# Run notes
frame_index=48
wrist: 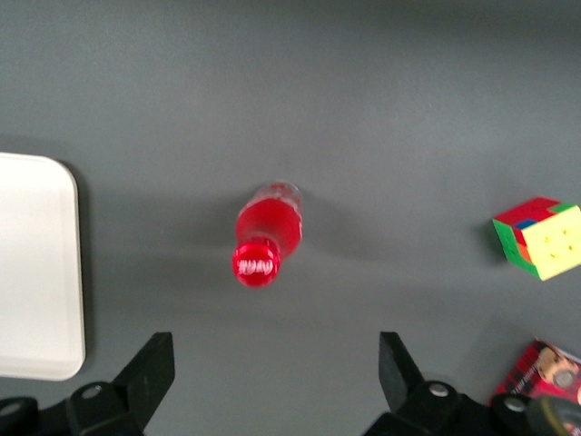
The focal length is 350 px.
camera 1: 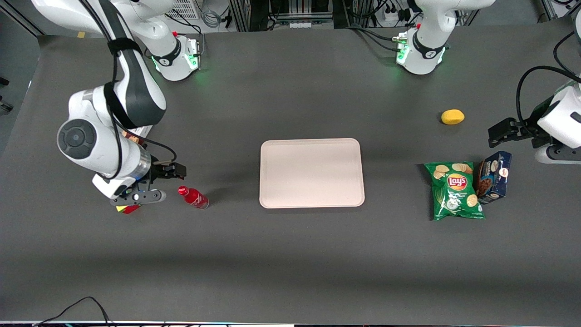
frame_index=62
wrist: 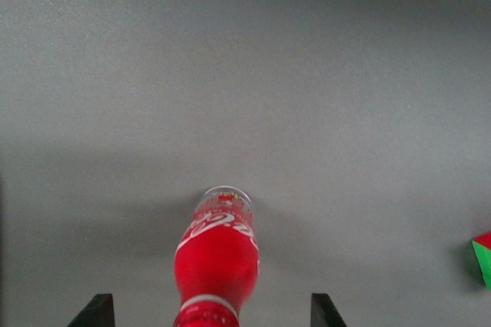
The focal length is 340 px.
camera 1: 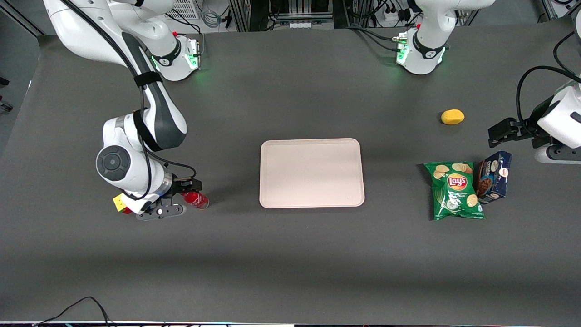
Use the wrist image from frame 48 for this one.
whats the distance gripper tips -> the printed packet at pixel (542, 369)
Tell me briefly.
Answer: 39.2cm from the fingertips.
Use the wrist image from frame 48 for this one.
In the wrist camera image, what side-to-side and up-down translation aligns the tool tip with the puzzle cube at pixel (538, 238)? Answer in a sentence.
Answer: The move is 24.3cm right and 1.1cm up.
